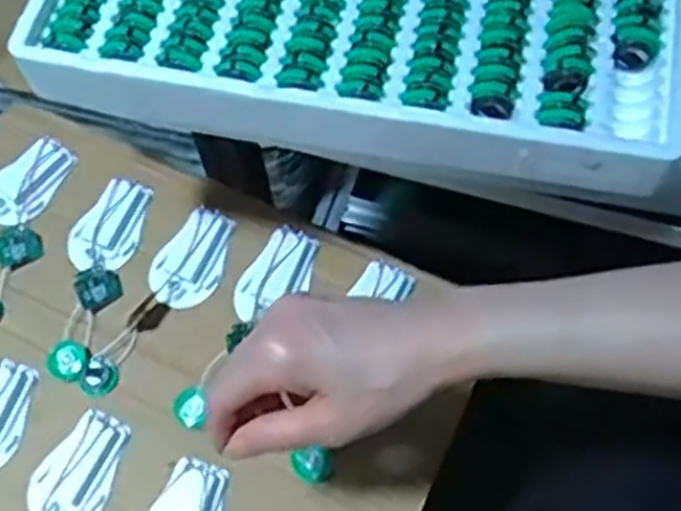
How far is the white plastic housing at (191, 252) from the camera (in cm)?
63.9
